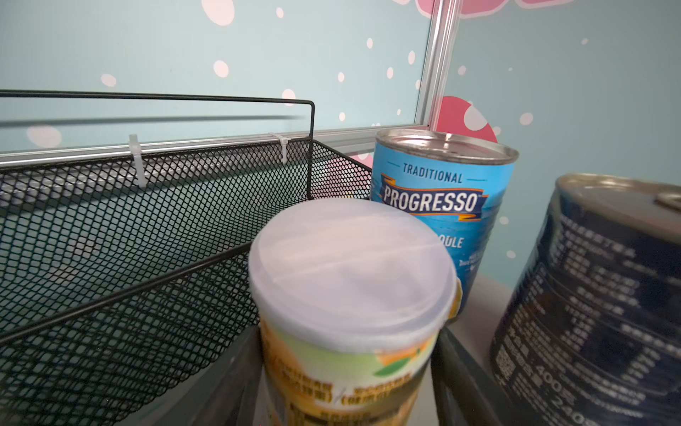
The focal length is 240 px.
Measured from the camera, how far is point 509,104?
0.419m

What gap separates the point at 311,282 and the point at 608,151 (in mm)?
486

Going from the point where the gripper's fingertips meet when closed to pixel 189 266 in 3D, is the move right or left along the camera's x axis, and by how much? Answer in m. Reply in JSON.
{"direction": "left", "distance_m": 0.072}

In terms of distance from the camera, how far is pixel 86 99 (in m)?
0.202

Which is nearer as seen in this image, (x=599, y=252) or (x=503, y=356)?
(x=599, y=252)

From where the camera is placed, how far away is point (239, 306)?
140mm

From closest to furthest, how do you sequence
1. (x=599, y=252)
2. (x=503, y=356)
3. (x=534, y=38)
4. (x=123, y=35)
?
1. (x=599, y=252)
2. (x=503, y=356)
3. (x=123, y=35)
4. (x=534, y=38)

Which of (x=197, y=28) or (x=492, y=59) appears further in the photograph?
(x=492, y=59)

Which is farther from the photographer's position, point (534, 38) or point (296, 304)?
point (534, 38)

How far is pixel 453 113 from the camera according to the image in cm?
49.0

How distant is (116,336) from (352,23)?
1.336ft

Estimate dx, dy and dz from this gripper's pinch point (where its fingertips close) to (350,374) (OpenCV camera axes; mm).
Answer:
(2, -8, -30)

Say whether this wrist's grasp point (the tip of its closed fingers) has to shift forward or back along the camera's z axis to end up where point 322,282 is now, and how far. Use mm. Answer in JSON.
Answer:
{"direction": "back", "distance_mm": 23}

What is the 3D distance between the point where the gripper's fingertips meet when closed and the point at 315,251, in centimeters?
4.0

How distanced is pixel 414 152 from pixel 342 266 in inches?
2.95

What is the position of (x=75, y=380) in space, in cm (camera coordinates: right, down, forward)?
(-11.0, 6.7, 9.7)

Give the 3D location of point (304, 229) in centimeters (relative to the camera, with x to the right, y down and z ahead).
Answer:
(-1.5, 0.8, 8.9)

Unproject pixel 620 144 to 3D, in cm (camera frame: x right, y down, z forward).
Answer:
(38.8, -8.0, 33.4)

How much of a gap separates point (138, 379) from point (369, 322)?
0.413ft

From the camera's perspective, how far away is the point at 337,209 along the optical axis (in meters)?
0.102

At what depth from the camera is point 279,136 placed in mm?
292

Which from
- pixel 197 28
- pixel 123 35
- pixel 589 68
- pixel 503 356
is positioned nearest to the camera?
pixel 503 356

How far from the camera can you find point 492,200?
0.129 metres

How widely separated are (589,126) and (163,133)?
22.06 inches

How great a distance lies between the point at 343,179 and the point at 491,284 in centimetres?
17.6

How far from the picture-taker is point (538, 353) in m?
0.110

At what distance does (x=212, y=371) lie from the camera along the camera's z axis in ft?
0.228
